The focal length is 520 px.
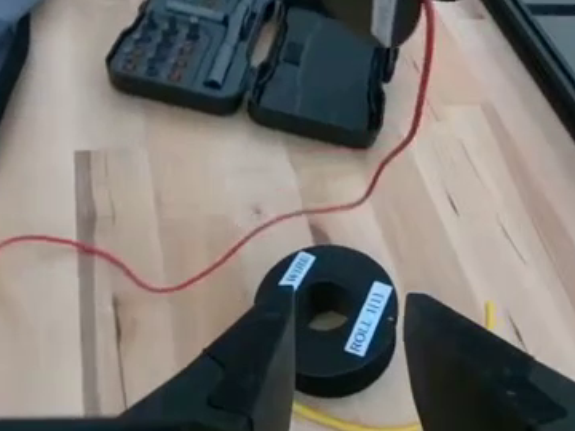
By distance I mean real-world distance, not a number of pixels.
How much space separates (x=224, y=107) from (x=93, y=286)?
0.471 feet

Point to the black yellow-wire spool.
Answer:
(333, 321)

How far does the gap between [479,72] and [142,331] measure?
331mm

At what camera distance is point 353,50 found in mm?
407

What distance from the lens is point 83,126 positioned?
33.1 centimetres

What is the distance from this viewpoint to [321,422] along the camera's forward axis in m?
0.250

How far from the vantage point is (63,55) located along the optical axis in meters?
0.363

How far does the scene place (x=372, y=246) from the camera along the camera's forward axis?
0.312 meters

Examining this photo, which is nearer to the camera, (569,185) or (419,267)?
(419,267)

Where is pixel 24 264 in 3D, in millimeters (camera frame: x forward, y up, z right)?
(276, -26, -138)

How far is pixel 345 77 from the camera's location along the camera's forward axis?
38.7 cm

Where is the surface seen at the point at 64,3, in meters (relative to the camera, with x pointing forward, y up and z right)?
(0.392, 0.157, -0.165)

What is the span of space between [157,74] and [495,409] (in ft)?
1.061

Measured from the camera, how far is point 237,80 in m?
0.349

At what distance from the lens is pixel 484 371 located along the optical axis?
0.228 ft

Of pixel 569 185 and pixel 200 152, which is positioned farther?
pixel 569 185

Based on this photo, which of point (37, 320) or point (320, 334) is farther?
point (37, 320)

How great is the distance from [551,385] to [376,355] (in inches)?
6.57
